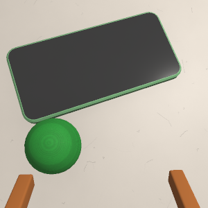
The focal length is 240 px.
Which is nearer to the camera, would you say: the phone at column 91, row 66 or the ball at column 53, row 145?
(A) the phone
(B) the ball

(B)

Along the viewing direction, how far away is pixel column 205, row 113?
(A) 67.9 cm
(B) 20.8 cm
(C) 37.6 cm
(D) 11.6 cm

(B)

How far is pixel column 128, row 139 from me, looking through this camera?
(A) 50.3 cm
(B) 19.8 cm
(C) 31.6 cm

(B)

